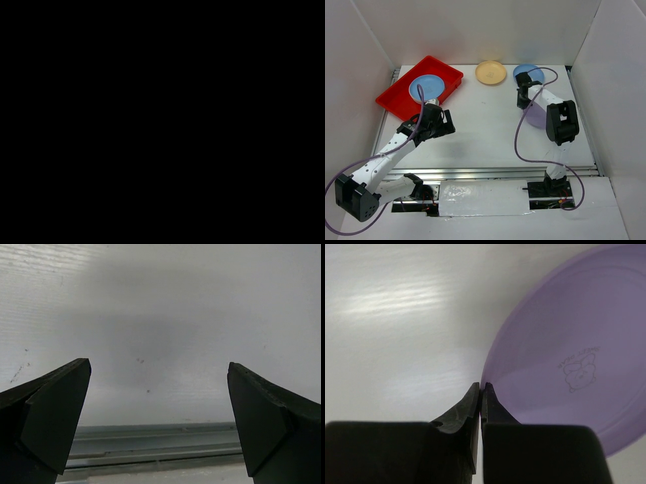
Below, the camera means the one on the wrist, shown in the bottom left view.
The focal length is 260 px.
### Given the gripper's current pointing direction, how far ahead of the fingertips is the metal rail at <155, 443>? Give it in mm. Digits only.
23

